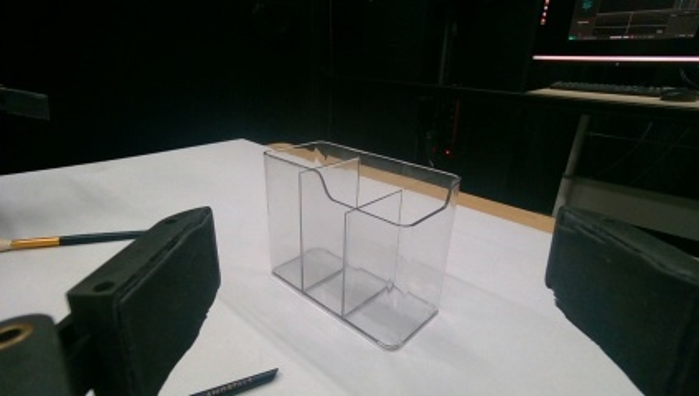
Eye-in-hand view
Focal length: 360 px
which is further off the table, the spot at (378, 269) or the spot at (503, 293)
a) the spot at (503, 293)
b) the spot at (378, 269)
b

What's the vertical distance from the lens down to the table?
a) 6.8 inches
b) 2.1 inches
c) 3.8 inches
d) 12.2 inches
a

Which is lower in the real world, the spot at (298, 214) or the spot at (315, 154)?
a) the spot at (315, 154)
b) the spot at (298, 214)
b

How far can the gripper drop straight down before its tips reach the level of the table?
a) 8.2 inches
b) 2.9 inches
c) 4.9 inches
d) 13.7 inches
c

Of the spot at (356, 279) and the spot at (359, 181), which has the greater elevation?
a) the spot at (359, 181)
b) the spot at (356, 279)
a

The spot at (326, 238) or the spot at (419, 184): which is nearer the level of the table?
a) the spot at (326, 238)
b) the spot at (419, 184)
a

